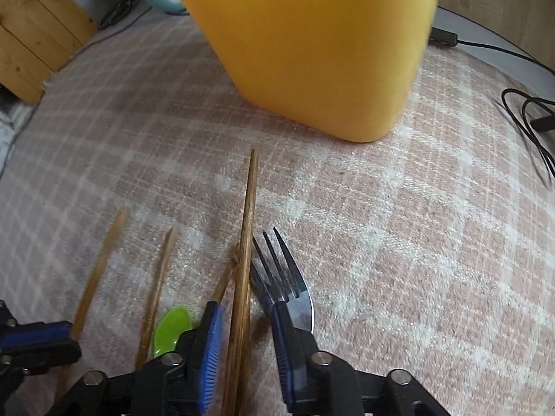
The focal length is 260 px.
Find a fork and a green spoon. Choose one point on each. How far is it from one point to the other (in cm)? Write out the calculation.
Fork: pixel (278, 288), depth ≈ 13.6 cm
Green spoon: pixel (177, 320), depth ≈ 14.4 cm
Difference in the image plane ≈ 6.1 cm
Depth difference = 14.4 - 13.6 = 0.8 cm
Distance = sqrt(difference in the image plane^2 + depth difference^2) = sqrt(6.1^2 + 0.8^2) = 6.2 cm
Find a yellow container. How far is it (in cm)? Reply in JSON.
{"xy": [321, 42], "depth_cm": 8.2}
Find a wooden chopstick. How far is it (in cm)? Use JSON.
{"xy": [148, 320], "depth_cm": 15.5}
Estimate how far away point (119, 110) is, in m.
0.226
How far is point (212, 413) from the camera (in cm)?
12.9
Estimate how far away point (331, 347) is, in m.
0.124
